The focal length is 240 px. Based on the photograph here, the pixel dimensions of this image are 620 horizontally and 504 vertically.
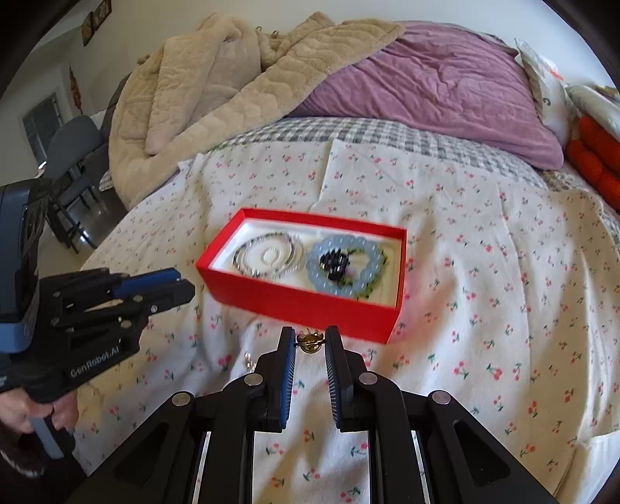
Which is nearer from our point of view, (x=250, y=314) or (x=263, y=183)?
(x=250, y=314)

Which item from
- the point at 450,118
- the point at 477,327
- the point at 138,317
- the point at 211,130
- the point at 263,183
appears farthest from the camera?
the point at 211,130

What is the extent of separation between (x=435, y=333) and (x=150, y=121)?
2.884ft

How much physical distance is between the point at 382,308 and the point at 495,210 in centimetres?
27.3

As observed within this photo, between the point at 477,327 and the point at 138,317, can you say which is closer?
the point at 138,317

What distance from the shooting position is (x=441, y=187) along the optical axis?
1.001 ft

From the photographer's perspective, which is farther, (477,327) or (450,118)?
(450,118)

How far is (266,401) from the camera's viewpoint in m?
0.07

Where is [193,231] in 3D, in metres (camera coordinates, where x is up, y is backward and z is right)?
(0.061, -0.320, -0.175)

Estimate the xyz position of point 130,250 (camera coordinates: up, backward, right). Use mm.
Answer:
(43, -351, -339)

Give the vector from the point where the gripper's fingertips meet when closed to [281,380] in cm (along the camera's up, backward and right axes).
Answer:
(0.0, 5.4, -1.1)

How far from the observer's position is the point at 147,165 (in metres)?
0.52

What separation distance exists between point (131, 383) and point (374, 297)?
10.11 inches

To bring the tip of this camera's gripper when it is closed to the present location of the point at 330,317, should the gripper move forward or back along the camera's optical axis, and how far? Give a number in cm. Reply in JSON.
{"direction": "forward", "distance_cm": 5.6}

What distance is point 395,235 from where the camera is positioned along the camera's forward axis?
215 millimetres

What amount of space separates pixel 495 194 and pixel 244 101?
637 mm

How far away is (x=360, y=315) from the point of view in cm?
17.1

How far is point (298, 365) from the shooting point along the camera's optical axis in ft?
0.61

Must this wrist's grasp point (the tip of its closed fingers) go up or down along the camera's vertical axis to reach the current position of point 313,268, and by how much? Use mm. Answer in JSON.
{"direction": "up", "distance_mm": 40}

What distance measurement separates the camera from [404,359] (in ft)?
0.56

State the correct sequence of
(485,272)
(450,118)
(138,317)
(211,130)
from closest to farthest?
(138,317) → (485,272) → (450,118) → (211,130)

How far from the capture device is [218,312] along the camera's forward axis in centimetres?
23.3

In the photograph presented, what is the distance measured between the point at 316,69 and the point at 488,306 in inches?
25.38

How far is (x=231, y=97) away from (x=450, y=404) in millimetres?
936

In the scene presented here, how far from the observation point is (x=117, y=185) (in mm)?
560

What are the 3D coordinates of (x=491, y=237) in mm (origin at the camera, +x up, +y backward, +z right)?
(45, -235, 225)

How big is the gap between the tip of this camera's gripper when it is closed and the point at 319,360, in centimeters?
6.9
